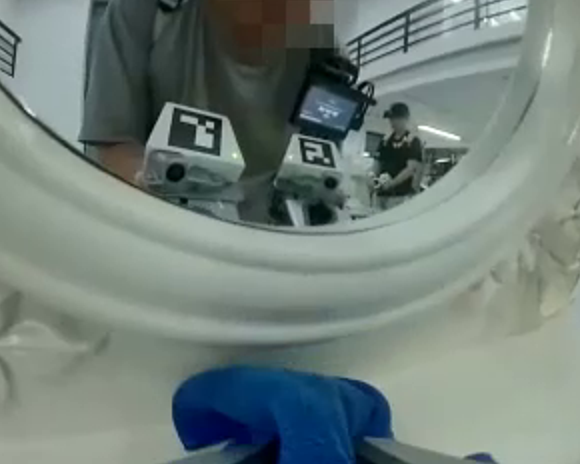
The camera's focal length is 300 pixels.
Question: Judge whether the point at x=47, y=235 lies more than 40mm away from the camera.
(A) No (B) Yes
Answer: (B)

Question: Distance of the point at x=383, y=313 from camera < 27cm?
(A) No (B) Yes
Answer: (B)

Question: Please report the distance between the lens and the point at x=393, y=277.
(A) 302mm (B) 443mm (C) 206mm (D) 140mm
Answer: (D)

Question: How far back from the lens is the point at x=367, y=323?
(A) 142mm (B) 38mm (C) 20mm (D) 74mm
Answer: (A)

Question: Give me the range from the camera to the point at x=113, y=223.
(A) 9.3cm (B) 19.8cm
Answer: (A)

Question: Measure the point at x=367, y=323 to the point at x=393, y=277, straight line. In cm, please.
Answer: 2.7cm

